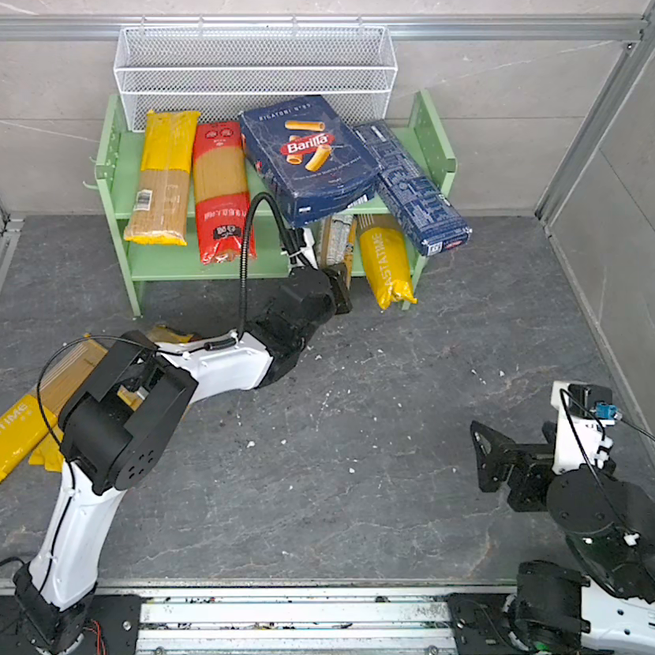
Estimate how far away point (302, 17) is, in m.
0.93
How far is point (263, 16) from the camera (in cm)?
92.2
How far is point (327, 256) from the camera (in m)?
0.92
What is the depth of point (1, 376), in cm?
99.0
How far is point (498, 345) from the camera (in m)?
1.03
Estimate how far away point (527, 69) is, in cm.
100.9
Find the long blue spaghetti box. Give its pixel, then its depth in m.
(435, 227), 0.782 m
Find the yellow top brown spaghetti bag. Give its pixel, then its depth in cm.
(162, 200), 82.6 cm
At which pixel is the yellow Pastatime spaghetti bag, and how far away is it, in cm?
(385, 255), 94.2 cm
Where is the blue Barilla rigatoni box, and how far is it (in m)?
(320, 164), 0.834 m
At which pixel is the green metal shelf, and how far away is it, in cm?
(437, 155), 82.3 cm
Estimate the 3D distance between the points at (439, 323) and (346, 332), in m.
0.17
